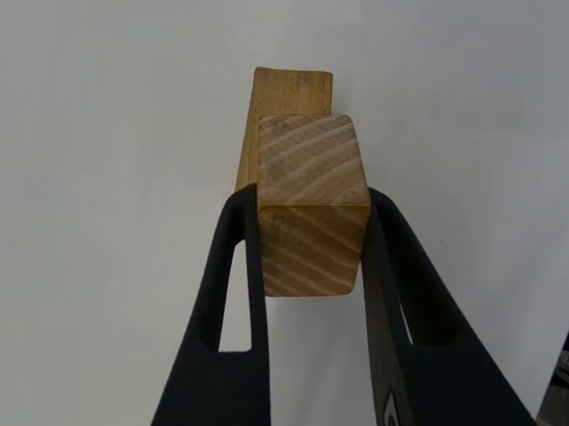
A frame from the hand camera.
What is the distance between the camera and the surface at <468, 373>, in millimeters? A rough figure will do. Number only. 72
What's the 3D distance the surface at <391, 37> to the surface at <468, 373>, in millimeters? A rough figure will do. Number only. 176
distance camera the surface at <114, 30>
Report lengths in millimeters. A rough figure will do. Number only. 219
What's the depth of the surface at <391, 37> in this frame, in millimeters? A rough figure will do. Number only. 214
Quick one: depth of the surface at <301, 373>, in millimeters? A rough figure will do. Number only. 221
please estimate depth for the surface at <78, 242>
Report lengths in millimeters. A rough figure will do. Number only. 224
I need to know if the surface at <19, 111> is closer than 300 mm to the camera. Yes.
Estimate the camera's range to the surface at <375, 124>. Report lengths in millimeters. A rough figure will do. Number only. 216
